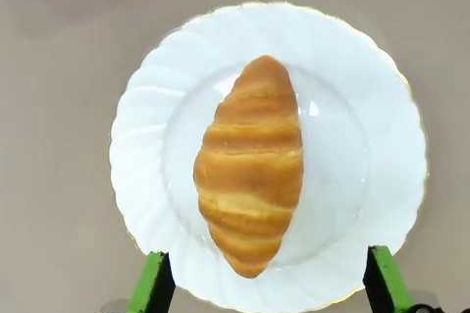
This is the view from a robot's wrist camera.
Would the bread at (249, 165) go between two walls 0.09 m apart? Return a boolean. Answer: True
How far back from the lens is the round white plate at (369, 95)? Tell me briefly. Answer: Depth: 0.218 m.
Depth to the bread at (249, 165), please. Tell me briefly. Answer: 0.203 m.
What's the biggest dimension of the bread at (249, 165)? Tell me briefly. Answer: It's 0.123 m long.
